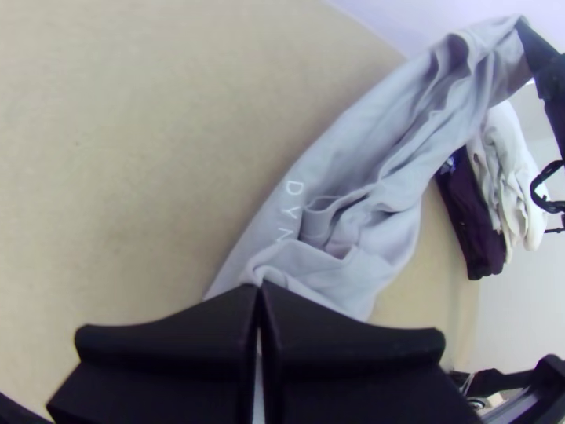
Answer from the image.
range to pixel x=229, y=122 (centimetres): 19.0
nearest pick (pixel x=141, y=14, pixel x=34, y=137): pixel x=34, y=137
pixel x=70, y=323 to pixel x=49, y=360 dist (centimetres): 3.2
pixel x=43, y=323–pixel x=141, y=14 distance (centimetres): 23.3
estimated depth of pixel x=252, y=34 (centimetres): 21.3
